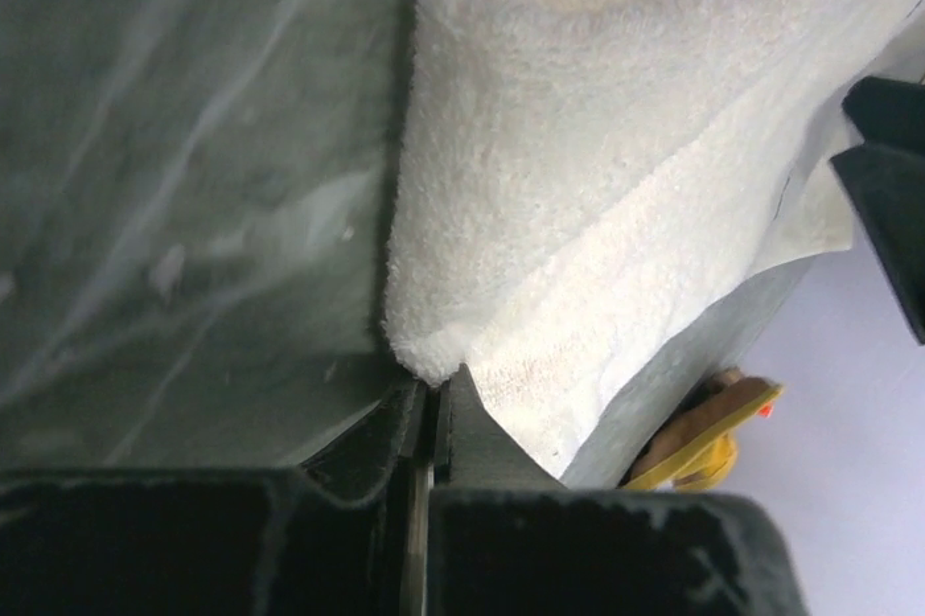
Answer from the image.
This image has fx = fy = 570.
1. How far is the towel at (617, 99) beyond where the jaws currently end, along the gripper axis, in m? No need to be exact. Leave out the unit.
0.03
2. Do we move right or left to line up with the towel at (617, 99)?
right
